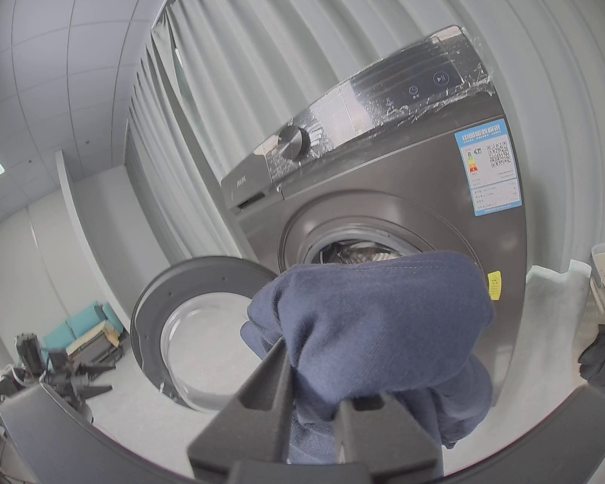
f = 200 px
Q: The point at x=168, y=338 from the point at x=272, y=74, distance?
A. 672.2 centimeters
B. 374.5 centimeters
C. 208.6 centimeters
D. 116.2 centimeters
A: D. 116.2 centimeters
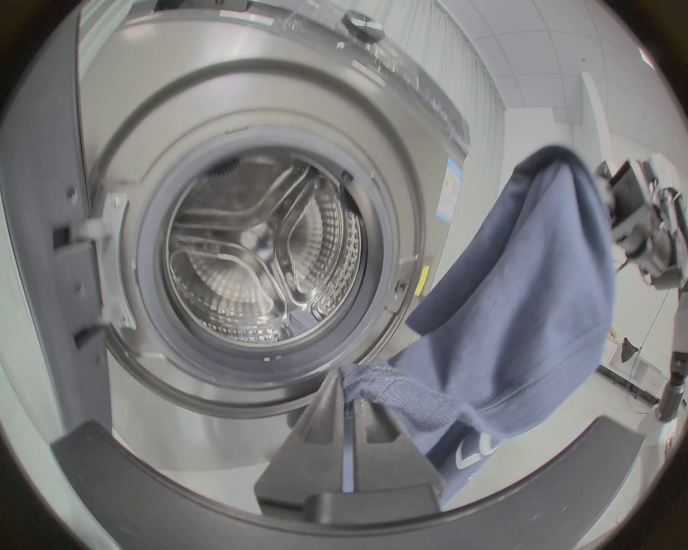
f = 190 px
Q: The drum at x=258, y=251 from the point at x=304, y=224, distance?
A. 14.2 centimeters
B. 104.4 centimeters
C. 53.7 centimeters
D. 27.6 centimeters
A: A. 14.2 centimeters
